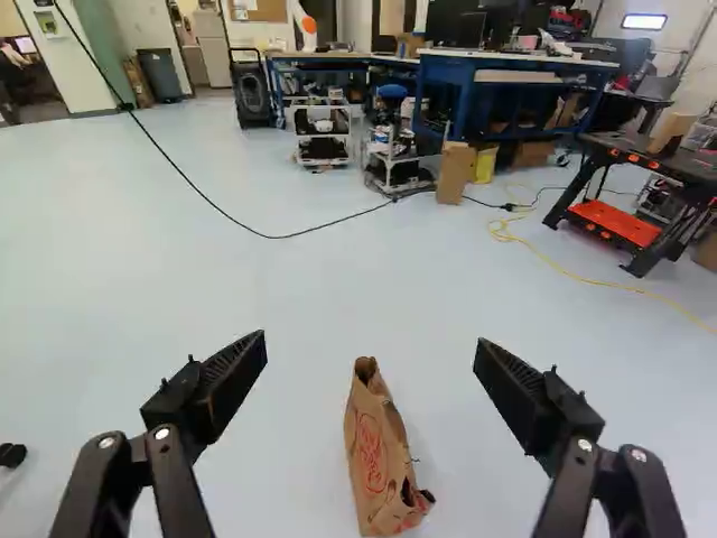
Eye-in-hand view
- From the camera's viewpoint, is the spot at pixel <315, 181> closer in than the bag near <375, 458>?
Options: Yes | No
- No
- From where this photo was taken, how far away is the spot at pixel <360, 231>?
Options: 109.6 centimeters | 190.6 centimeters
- 190.6 centimeters
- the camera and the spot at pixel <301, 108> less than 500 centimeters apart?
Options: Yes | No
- Yes
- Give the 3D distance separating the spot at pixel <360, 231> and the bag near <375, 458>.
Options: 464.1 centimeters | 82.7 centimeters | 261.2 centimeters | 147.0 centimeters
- 147.0 centimeters
